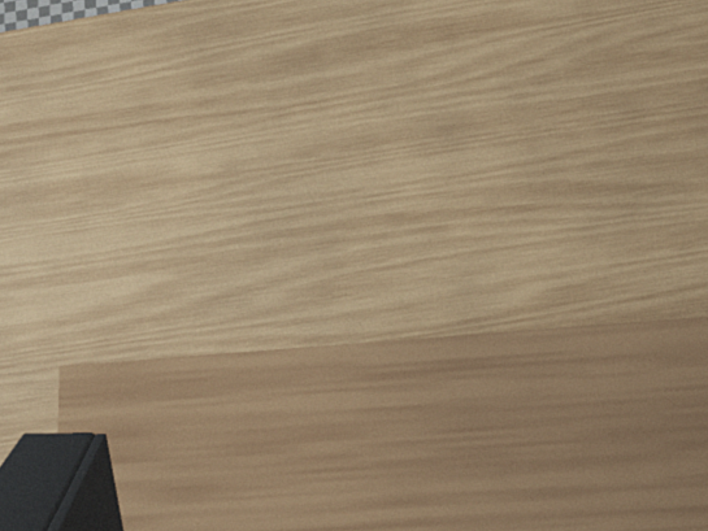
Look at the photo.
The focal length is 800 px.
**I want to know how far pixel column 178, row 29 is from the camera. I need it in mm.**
289 mm

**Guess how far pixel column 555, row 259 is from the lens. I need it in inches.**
10.0 in

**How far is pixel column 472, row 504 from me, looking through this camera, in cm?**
24.1 cm

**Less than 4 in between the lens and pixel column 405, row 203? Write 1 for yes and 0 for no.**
0

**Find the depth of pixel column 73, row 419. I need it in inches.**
10.4 in

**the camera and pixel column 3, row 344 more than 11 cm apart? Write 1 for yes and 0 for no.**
1

